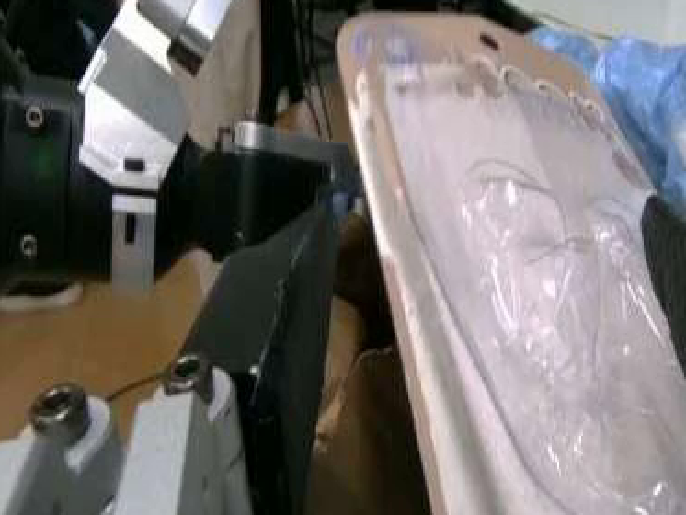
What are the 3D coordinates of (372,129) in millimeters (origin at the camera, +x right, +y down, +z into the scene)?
(8, -27, 169)

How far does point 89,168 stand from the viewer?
0.629 ft

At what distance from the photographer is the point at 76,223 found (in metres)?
0.195

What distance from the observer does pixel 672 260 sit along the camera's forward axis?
11.9cm

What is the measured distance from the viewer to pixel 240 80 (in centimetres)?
110.0

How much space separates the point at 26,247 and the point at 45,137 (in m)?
0.026

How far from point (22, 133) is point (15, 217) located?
0.062 feet

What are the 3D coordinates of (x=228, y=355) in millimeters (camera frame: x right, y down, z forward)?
(-17, 11, 96)

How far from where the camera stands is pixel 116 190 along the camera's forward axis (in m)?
0.193

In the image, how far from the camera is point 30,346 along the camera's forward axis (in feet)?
5.625

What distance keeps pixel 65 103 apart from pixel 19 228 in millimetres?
31

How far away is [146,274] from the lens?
200mm

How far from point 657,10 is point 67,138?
430 millimetres

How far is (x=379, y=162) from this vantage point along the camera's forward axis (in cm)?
16.4

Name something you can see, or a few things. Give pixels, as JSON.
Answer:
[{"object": "tray", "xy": [537, 398]}]
